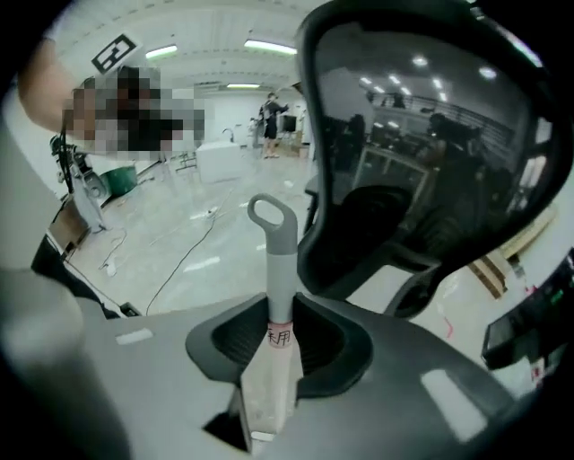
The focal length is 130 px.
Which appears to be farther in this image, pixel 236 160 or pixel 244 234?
pixel 236 160

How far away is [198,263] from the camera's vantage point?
3.141ft

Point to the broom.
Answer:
[272, 252]

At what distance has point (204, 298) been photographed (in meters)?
0.749

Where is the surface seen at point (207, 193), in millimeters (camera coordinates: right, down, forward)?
(-1189, -507, 1929)

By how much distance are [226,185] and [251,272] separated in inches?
70.04

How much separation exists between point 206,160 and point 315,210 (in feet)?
7.788

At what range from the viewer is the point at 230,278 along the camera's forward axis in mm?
891

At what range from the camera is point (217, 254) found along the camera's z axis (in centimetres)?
104.4

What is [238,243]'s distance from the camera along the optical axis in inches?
45.58

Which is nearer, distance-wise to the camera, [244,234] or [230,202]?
[244,234]

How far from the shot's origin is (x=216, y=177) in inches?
90.95

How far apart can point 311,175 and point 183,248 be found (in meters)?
2.555

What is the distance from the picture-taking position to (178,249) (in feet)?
3.439

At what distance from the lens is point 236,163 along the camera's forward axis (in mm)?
2320

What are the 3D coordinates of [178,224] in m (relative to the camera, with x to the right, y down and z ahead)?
(-1.210, -0.022, 1.324)

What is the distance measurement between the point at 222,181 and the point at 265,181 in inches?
31.51

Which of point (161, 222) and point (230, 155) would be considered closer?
point (161, 222)
